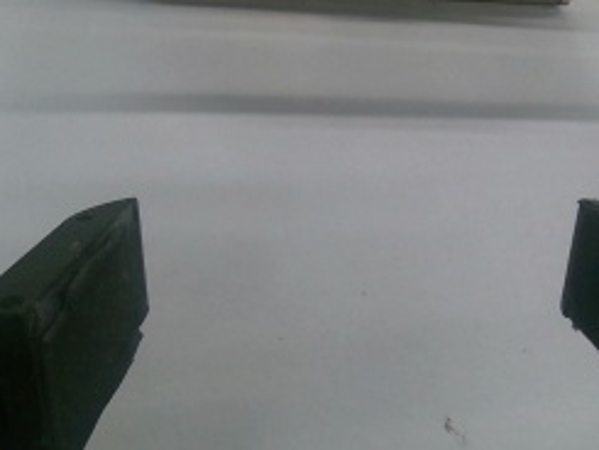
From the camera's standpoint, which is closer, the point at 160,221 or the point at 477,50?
the point at 160,221

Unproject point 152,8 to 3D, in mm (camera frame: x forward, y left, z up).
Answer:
(244, 68, 100)

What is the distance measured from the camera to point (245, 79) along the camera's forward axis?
22.4cm

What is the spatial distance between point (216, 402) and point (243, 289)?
0.035 m

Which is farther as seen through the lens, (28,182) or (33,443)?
(28,182)

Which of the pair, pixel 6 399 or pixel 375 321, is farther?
pixel 375 321

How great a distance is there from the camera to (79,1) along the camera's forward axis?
0.239 m

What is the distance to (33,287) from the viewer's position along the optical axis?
0.065 m

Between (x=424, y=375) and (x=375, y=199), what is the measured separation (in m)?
0.067

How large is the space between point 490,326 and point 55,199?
5.74 inches

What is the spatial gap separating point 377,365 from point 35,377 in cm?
10.9

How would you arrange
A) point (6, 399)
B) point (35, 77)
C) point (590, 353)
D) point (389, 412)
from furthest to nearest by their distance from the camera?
point (35, 77)
point (590, 353)
point (389, 412)
point (6, 399)

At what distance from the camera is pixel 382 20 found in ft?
0.877

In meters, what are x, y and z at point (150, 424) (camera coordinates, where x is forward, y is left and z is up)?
(0.135, 0.038, -0.051)

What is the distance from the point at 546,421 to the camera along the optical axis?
0.500ft

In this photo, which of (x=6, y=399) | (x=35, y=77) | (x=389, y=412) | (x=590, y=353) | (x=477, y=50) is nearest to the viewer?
(x=6, y=399)

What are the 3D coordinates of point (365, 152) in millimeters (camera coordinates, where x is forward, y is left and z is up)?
(208, -26, 28)

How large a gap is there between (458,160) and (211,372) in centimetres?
13.0

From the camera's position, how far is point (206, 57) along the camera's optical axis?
22.9 centimetres

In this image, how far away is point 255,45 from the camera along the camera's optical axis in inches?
9.43

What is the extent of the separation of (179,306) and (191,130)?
0.246 ft

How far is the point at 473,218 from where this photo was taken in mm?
196

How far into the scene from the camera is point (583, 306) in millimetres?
97
